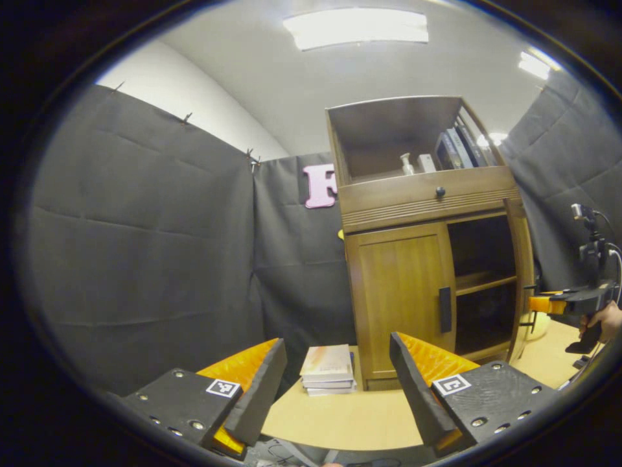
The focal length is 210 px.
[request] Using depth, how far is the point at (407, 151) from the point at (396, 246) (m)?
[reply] approximately 0.79 m
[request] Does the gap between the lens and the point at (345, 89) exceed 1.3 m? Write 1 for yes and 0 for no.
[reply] 1
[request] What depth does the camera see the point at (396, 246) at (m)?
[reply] approximately 0.60 m
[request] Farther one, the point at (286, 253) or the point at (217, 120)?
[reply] the point at (217, 120)
